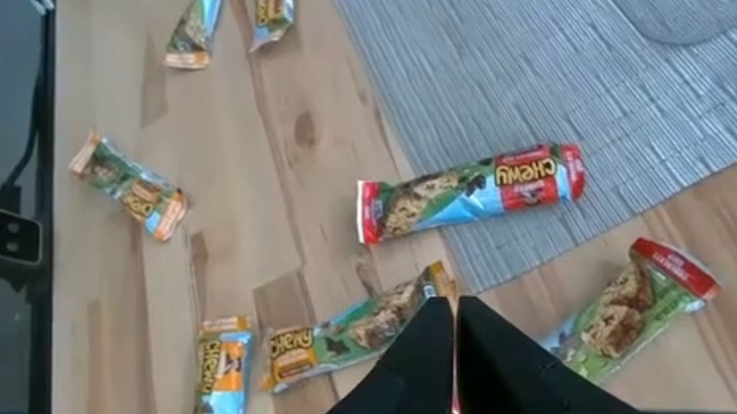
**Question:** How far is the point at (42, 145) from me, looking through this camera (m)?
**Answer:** About 0.506 m

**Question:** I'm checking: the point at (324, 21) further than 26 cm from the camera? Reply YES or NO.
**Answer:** YES

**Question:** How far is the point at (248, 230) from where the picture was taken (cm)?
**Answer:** About 36.9 cm

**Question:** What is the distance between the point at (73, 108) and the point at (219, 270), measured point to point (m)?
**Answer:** About 0.273 m

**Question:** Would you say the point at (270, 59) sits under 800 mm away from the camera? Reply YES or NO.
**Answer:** YES

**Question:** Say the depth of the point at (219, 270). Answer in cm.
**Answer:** About 36.7 cm

